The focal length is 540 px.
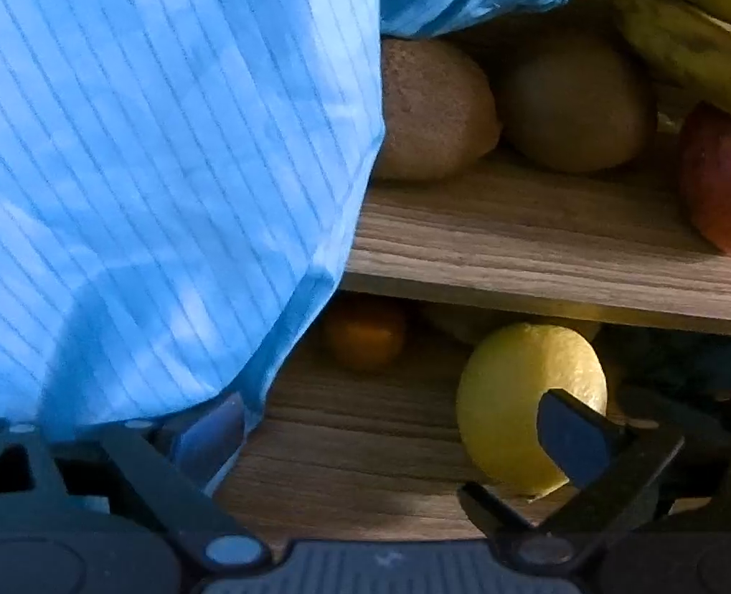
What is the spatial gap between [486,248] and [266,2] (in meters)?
0.107

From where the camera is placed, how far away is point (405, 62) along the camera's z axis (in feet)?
0.485

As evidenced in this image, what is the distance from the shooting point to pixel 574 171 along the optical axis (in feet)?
0.592

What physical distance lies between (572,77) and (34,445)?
17.8cm

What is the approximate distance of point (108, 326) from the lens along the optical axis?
0.320ft

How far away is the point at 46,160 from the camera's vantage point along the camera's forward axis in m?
0.078

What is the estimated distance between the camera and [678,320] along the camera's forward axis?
0.166 meters

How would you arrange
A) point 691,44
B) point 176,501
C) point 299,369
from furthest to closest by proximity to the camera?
1. point 299,369
2. point 691,44
3. point 176,501

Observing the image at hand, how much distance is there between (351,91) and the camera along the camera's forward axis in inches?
4.33

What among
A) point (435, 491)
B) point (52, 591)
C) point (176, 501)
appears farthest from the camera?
point (435, 491)

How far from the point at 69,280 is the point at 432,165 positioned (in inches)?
4.43

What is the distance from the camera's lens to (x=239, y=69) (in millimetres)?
93

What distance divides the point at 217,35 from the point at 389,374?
0.504ft

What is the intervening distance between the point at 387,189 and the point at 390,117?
0.102 feet

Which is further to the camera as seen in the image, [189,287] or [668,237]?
[668,237]

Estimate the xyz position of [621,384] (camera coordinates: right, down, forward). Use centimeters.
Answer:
(11.0, 3.9, 21.1)

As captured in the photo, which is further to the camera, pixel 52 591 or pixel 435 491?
pixel 435 491

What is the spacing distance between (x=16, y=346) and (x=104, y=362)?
19 millimetres

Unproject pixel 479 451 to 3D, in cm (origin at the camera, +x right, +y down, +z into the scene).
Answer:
(3.8, 5.3, 17.4)

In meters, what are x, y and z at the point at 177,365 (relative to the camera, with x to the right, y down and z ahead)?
(-0.040, 0.015, 0.108)

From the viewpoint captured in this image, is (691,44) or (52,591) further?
(691,44)

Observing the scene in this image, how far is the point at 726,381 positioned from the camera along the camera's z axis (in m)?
0.187

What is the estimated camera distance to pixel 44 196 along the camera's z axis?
8.1 cm
